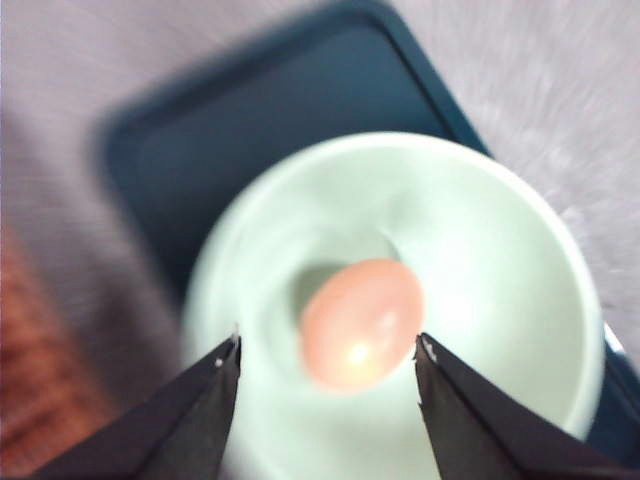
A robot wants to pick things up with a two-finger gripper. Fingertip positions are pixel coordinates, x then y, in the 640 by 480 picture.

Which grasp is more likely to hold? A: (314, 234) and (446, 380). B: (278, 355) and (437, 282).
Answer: B

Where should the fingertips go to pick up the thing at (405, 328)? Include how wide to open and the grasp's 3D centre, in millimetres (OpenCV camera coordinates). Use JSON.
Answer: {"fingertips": [[310, 266], [415, 377]], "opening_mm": 65, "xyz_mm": [13, 35, 196]}

